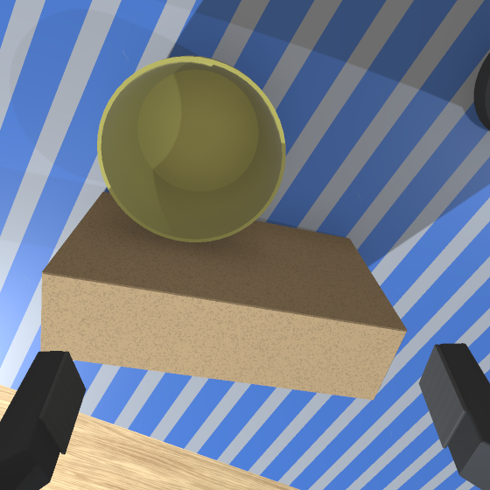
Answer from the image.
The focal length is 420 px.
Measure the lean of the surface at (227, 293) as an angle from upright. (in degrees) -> 0
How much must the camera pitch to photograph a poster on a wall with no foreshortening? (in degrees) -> 63
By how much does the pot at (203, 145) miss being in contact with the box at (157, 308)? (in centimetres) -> 0.6
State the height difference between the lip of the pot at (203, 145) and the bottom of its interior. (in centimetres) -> 7.5
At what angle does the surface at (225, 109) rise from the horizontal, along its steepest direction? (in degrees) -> 0
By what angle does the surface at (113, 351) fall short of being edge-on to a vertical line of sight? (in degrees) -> 90
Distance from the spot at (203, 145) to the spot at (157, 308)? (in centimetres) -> 15.3
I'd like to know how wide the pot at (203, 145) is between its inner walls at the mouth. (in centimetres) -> 11.9
